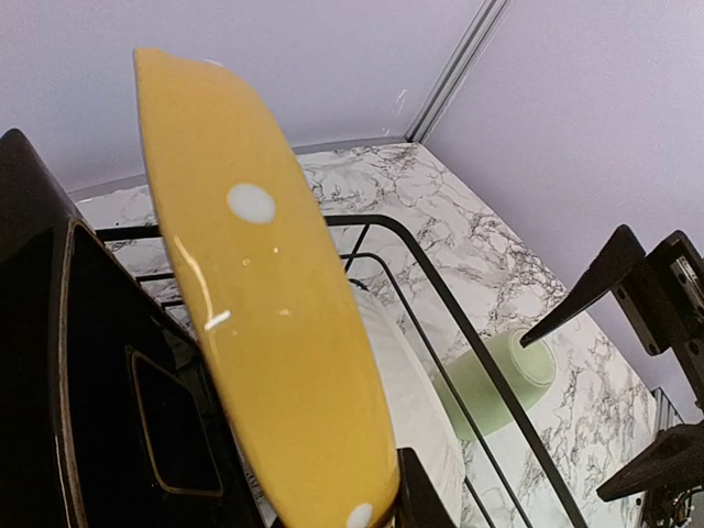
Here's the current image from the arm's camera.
From where this photo was taken, how far away is the spot at <197, 14>? Answer in a sentence.
The distance between the lens and the spot at <197, 14> is 11.1 inches.
is the spot at <393, 103> closer than 10 inches to the camera
(Y/N)
N
Depth order question: does the spot at <620, 44> come after the spot at <389, 486> going away from the camera? (Y/N)
Y
What's the camera's distance to the spot at <656, 386>? Answer in a sentence.
The spot at <656, 386> has a depth from the camera of 21.5 inches.
Give me the depth of the spot at <612, 183>. Answer in a sentence.
The spot at <612, 183> is at a depth of 20.3 inches.
